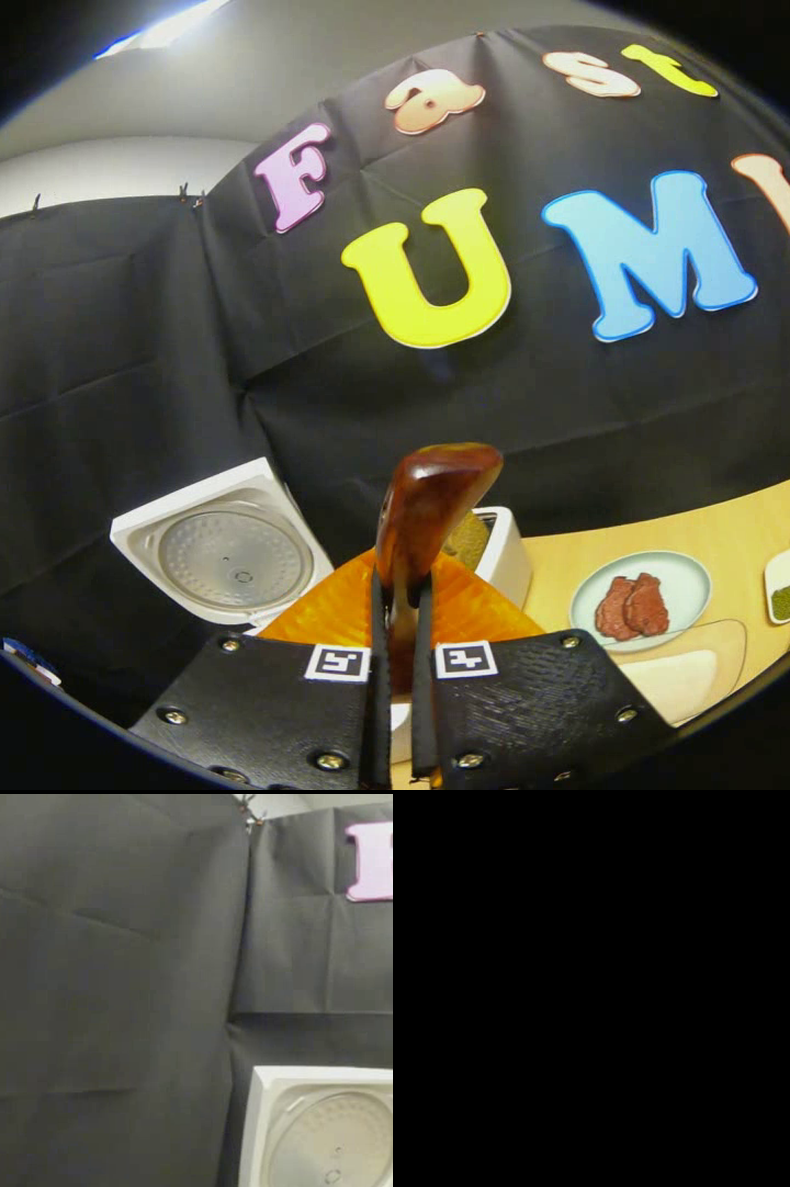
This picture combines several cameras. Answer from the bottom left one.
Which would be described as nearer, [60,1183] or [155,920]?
[60,1183]

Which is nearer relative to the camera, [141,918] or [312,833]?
[141,918]

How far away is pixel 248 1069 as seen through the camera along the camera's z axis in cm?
115.4

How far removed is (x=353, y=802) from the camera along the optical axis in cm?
300.1

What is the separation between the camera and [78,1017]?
86.7 centimetres

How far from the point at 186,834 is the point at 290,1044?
0.797m

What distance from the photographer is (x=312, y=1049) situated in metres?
1.072

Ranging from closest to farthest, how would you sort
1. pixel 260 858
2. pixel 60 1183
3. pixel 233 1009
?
pixel 60 1183 → pixel 233 1009 → pixel 260 858

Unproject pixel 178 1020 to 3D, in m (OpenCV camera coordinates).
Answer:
(-0.049, 0.089, 1.107)

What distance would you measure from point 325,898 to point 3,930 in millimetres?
934

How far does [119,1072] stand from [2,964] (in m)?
0.395

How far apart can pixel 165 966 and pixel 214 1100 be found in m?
0.457

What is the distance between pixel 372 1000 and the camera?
102.0cm

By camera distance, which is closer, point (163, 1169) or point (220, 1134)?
point (163, 1169)

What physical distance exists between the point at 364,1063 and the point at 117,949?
2.311ft

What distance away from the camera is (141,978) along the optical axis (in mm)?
1024

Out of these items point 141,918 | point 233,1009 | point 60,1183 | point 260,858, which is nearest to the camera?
point 60,1183

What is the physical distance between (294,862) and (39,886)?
893mm

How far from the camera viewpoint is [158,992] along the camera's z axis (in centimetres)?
106.2

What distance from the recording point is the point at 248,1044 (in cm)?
118.8

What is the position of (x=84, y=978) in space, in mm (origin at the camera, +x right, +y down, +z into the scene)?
(-252, -34, 890)

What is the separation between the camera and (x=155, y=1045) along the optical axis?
1.033 m

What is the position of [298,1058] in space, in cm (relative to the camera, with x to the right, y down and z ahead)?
(28.1, 21.1, 108.6)
